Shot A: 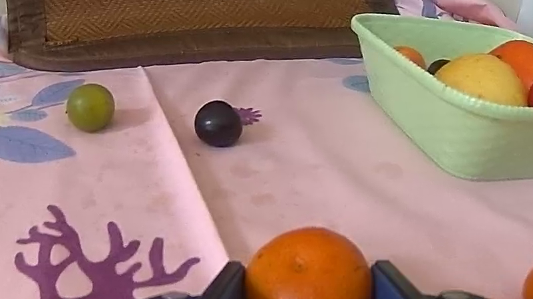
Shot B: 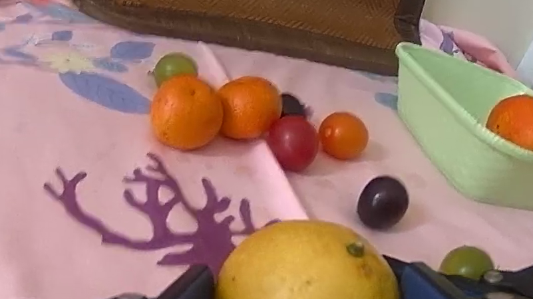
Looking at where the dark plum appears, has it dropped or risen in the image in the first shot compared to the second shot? risen
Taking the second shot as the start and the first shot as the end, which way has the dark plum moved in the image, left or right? left
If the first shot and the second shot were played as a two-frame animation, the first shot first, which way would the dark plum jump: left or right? right
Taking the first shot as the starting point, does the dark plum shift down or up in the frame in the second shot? down
